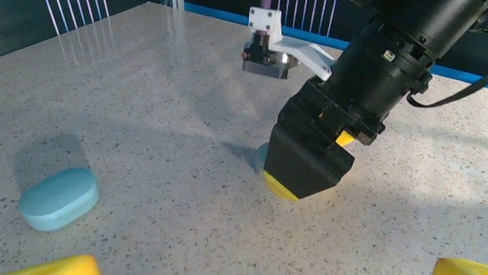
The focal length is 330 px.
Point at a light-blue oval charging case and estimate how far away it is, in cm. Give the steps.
Location: (50, 205)
Edges: (48, 178), (73, 221)
Size in pixels = √((73 - 48)² + (221 - 178)²) = 50 px
Real size ≈ 4.2 cm
Depth = focal length × real size / size in pixels = 330 × 4.2 / 50 = 27.7 cm
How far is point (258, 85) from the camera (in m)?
0.468
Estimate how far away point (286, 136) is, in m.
0.234
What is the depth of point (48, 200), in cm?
25.7
